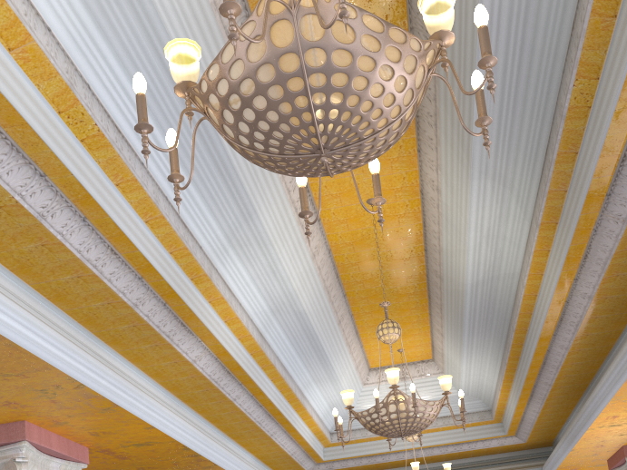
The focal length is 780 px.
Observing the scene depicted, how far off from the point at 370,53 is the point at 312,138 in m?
0.29

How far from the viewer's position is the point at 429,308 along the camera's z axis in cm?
924

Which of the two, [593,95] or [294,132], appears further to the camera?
[593,95]

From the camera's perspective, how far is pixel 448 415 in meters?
11.3

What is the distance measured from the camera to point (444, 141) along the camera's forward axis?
5.89m

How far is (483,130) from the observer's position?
2.63m

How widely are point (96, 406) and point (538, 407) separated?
233 inches

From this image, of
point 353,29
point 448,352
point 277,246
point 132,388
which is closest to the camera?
point 353,29

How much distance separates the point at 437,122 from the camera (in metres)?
5.78

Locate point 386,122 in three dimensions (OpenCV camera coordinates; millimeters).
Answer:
(219, -319, 2535)

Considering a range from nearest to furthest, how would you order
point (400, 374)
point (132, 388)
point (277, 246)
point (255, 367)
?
point (132, 388)
point (277, 246)
point (255, 367)
point (400, 374)

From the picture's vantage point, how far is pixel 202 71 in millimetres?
4811

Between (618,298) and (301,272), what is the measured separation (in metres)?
2.73

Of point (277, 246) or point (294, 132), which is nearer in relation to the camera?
point (294, 132)

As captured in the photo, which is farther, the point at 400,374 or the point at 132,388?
the point at 400,374

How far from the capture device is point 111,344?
6188mm

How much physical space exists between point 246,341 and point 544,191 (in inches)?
121

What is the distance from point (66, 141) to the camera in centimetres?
435

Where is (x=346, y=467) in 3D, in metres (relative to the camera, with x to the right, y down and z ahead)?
(0.49, 3.48, 11.68)

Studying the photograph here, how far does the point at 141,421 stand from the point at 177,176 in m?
3.95

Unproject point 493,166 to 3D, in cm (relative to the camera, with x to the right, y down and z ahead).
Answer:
(125, -46, 577)

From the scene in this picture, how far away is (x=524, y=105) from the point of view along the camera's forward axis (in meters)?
5.14

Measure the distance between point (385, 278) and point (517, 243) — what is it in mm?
2082
